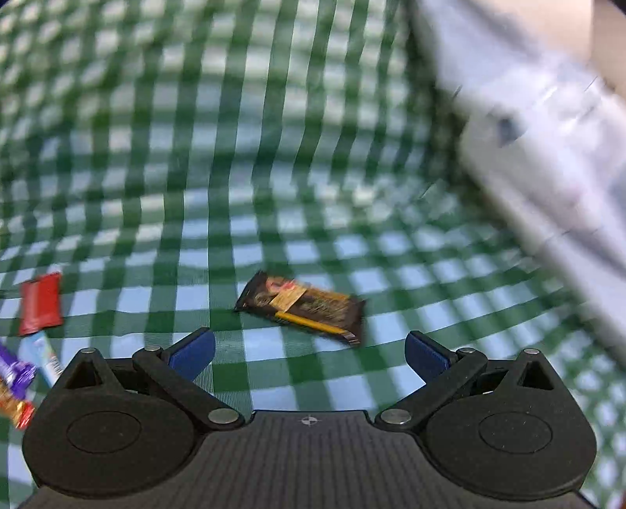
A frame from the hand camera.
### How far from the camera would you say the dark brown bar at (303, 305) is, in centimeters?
I'd say 25.0 centimeters.

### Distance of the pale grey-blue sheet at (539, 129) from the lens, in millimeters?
323 millimeters, roughly.

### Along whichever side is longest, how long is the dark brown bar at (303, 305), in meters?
It measures roughly 0.112 meters.

